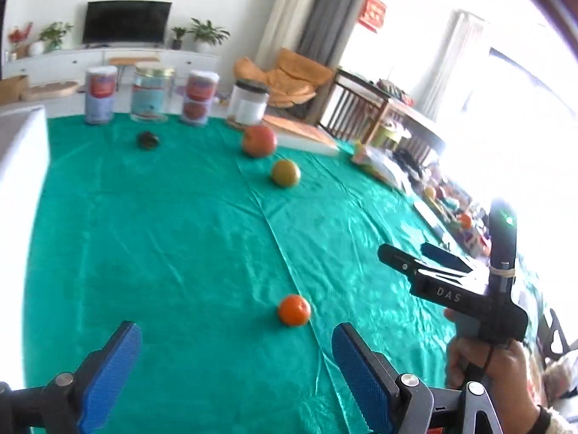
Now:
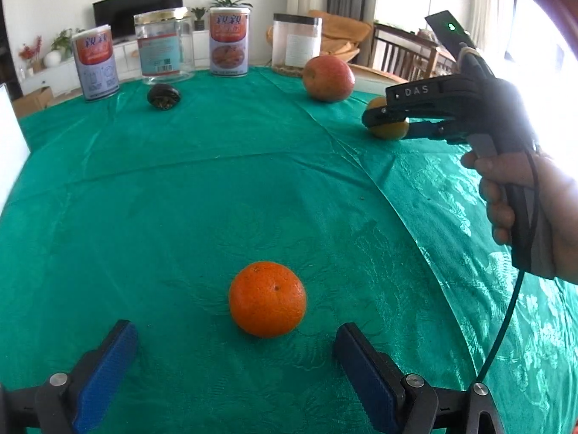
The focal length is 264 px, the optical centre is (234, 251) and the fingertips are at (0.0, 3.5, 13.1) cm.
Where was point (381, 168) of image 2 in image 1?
[274, 206]
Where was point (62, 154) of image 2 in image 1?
[79, 170]
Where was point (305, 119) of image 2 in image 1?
[235, 171]
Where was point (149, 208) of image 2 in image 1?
[142, 217]
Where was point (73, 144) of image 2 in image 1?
[86, 163]
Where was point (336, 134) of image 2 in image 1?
[251, 183]
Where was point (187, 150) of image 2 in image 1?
[162, 184]
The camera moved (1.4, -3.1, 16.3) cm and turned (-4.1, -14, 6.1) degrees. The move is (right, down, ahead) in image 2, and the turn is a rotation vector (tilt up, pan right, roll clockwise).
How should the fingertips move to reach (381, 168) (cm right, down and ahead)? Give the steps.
Same point in image 1: (274, 206)
Lens distortion: too large to triangulate
Depth by eye ≈ 19.8 cm
Right of the camera ≈ 12.9 cm
Down from the camera ≈ -7.3 cm
Offset = (right, down, depth) - fingertips = (12.9, -7.3, 19.8) - (0.0, 3.5, 13.1) = (12.9, -10.8, 6.7) cm
Between the fingers? no
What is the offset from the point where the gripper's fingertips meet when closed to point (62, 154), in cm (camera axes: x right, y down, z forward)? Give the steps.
Same point in image 1: (79, 170)
Lens distortion: noticeable, but triangulation still works here
Without the rotation = (79, 170) rotated by (4.1, 14, -6.1) degrees = (146, 171)
Parallax in x = 146 - 62 = 84 px
Pixels from centre = 146 - 234 = -88 px
Depth = (focal length · move right - pixels from centre · move ahead) / parallax = (264 · 1.4 - (-88) · 16.3) / 84 = (369.6 - (-1434.4)) / 84 = 1804 / 84 = 21.5 cm
Right of the camera ≈ -17.7 cm
Down from the camera ≈ -9.9 cm
Offset = (right, down, depth) - fingertips = (-17.7, -9.9, 21.5) - (0.0, 3.5, 13.1) = (-17.7, -13.4, 8.4) cm
Between the fingers? no
